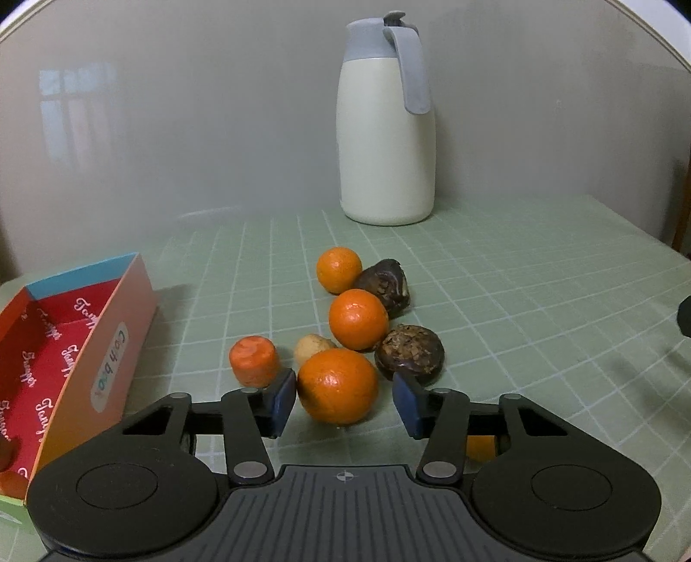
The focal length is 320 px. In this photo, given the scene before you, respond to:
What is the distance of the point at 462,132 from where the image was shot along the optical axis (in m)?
0.460

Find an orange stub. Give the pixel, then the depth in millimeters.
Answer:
(253,361), 184 millimeters

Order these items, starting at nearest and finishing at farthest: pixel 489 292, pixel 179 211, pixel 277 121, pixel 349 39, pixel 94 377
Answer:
pixel 94 377
pixel 489 292
pixel 349 39
pixel 277 121
pixel 179 211

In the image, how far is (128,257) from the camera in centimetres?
24.1

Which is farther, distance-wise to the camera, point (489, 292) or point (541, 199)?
point (541, 199)

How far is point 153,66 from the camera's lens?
32.3cm

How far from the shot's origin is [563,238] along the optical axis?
35.8cm

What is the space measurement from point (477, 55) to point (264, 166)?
39.9 centimetres

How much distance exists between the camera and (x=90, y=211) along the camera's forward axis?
41.5cm

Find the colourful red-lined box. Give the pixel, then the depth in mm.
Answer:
(110, 346), 171 mm

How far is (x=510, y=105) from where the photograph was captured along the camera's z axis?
17.28 inches

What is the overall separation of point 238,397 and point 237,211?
0.435 m

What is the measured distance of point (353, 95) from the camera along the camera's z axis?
319 mm

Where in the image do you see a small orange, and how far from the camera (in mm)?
(479, 448), 126 mm

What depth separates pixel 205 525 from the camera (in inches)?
1.67

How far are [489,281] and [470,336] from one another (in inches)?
3.31

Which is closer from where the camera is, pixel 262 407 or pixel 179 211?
pixel 262 407

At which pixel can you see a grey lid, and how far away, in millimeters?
[369, 40], 278 millimeters

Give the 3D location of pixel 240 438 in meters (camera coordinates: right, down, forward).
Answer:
(-0.026, 0.035, 0.072)

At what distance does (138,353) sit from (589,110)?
0.846 meters

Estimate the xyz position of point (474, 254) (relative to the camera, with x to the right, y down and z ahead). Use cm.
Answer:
(13.9, -4.8, 32.7)

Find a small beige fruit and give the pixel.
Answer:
[312, 348]
